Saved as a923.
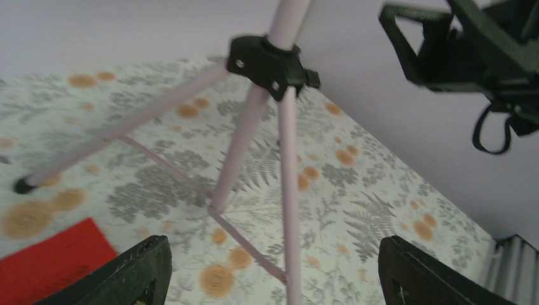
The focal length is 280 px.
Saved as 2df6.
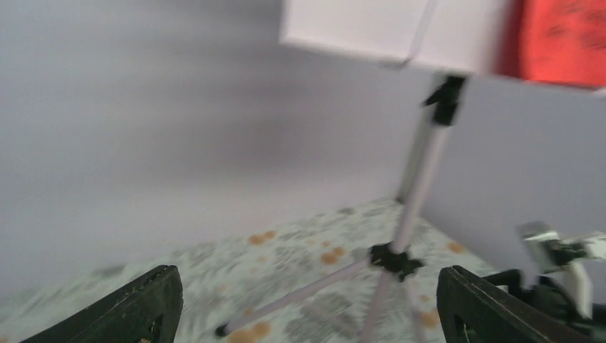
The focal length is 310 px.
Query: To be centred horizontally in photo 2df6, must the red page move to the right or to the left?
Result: Left.
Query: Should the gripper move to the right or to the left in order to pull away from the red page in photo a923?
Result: Right.
